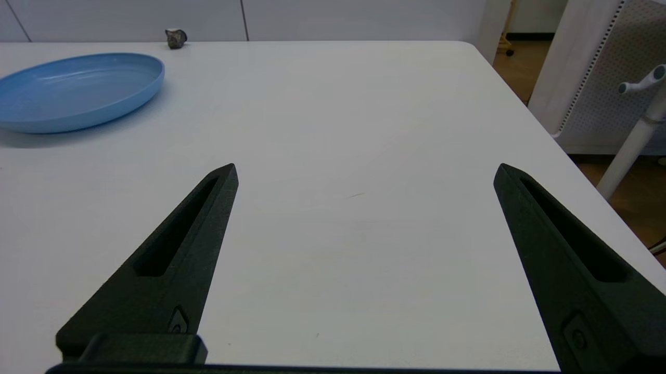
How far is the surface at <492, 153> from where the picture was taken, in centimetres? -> roughly 35.4 centimetres
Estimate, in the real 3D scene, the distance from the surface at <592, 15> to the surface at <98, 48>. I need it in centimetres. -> roughly 132.0 centimetres
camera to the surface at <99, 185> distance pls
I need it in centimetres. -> roughly 32.2 centimetres
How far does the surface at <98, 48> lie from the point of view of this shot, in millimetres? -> roughly 587 millimetres
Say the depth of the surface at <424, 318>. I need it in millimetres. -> roughly 226 millimetres
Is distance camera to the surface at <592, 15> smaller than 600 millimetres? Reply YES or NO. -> NO
